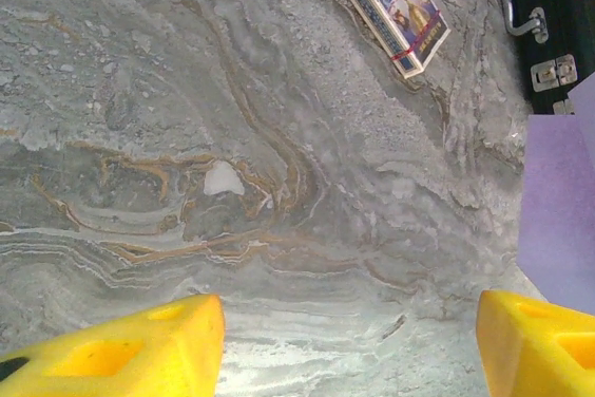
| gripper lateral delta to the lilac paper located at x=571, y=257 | 12.6 centimeters to the right. |
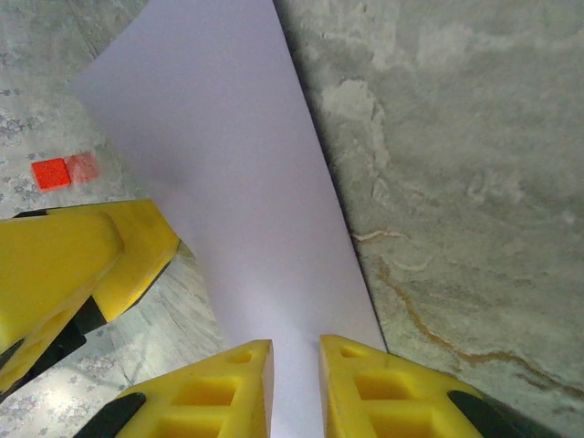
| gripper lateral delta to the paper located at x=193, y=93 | 2.9 centimeters to the left. |
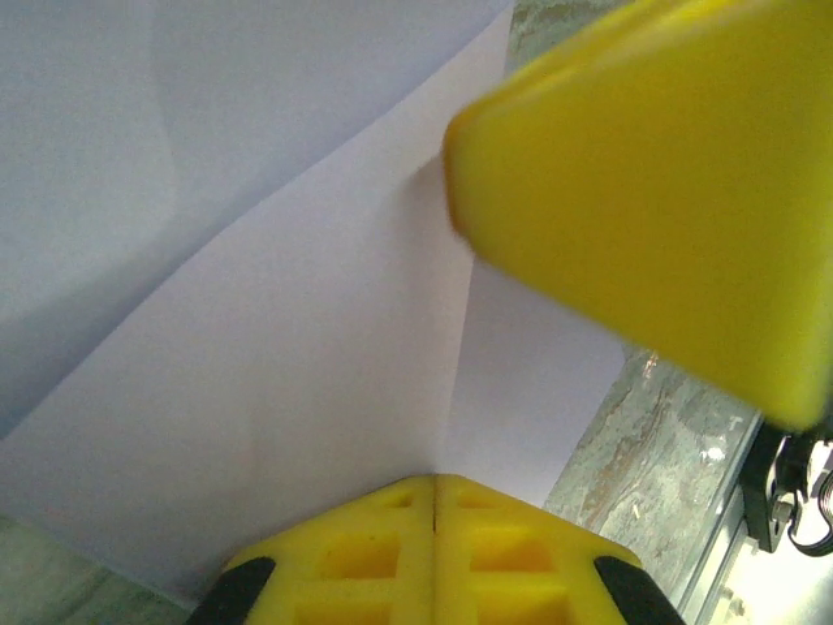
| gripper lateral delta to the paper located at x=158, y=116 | 3.1 centimeters to the left. |
